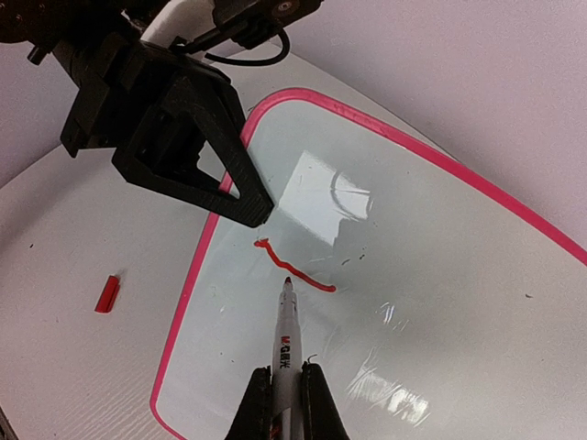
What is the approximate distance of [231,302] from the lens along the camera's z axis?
0.181 m

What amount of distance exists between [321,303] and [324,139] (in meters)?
0.086

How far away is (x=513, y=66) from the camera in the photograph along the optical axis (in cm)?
33.5

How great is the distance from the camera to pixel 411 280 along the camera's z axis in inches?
5.88

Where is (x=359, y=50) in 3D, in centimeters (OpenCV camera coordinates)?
(13.1, -30.9, 50.8)

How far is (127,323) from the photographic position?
0.282m

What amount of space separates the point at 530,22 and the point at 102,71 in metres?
0.482

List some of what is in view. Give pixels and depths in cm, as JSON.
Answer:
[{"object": "short wavy red stroke", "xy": [295, 272], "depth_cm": 16.2}, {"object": "marker", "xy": [286, 339], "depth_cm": 10.7}]

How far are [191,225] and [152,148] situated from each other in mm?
205

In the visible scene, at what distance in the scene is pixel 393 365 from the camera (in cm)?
15.9

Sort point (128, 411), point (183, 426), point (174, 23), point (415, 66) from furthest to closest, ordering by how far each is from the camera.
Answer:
point (415, 66), point (128, 411), point (183, 426), point (174, 23)

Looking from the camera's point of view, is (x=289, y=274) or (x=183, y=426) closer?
(x=289, y=274)

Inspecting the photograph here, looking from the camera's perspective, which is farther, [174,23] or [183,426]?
[183,426]

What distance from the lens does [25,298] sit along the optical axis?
0.883 feet

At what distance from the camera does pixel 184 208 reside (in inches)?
14.30

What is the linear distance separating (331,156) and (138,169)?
0.329 ft

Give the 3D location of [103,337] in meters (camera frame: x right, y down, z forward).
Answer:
(-0.188, 0.120, 0.268)

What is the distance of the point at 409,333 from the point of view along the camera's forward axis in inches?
6.08
